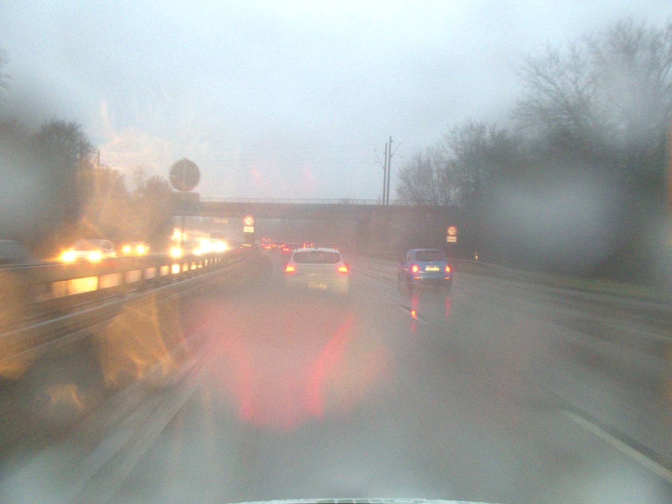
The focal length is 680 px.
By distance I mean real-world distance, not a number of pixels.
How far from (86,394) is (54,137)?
2416 inches

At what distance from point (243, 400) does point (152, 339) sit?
3.93 meters

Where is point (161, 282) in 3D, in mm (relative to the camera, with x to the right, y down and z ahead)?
(-3511, 586, 13650)

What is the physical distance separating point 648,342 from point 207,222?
34141mm

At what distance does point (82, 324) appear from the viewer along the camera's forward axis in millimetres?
7538

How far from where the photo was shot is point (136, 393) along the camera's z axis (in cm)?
692

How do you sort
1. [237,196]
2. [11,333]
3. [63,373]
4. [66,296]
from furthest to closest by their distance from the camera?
[237,196], [66,296], [63,373], [11,333]

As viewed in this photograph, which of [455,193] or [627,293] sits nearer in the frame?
[627,293]

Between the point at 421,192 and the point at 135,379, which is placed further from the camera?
the point at 421,192

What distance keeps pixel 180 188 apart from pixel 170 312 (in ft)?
10.7

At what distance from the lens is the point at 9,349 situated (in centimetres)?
566

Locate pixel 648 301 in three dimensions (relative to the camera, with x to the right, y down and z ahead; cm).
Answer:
(1020, 154, 2215)

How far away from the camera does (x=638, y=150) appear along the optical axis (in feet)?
72.8

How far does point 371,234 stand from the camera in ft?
53.6

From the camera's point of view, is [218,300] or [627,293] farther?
[627,293]

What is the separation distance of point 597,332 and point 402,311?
6.48 metres

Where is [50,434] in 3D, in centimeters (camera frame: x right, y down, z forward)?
(-216, 131, 513)

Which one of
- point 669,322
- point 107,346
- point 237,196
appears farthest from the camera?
point 237,196

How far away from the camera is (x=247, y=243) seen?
50.1m

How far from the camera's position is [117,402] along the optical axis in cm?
646

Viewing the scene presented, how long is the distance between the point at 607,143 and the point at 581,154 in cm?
85

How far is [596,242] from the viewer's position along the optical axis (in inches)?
892

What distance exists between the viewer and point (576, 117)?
22.6 meters
